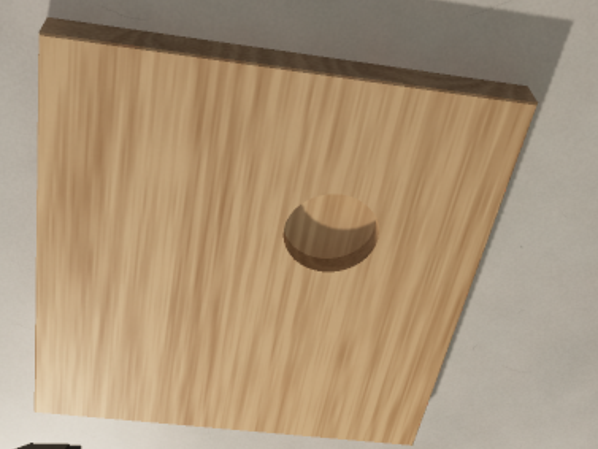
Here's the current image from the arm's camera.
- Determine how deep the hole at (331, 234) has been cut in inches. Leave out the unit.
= 0.2
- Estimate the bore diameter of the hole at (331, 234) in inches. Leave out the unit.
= 1.0
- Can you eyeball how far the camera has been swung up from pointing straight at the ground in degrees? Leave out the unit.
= 35
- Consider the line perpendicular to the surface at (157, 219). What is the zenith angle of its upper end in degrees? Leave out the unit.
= 0
